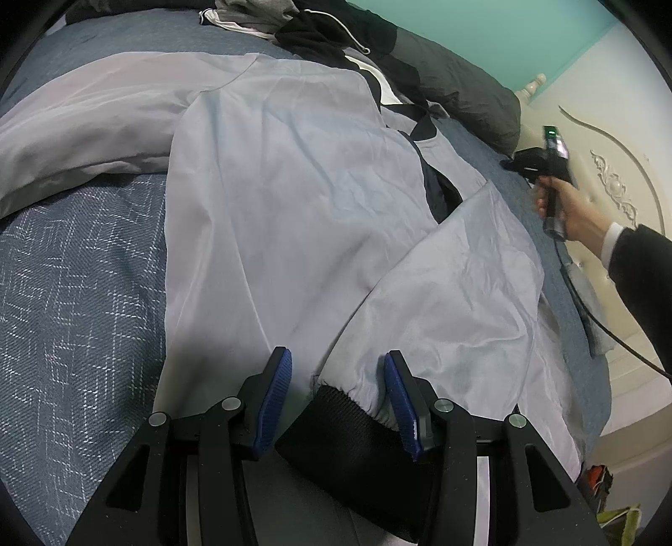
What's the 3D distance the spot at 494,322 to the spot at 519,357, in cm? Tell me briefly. Best guess: 4.7 cm.
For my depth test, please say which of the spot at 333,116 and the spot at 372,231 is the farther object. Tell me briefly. The spot at 333,116, I'd say.
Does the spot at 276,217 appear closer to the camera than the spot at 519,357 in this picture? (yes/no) Yes.
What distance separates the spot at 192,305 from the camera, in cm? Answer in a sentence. The camera is 8.2 cm from the spot at 192,305.
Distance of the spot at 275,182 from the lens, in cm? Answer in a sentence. I'd estimate 12.6 cm.
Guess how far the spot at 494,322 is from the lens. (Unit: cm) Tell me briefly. Close to 17.6 cm.
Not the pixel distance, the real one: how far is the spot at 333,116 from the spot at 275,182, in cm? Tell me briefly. Around 11.3 cm.
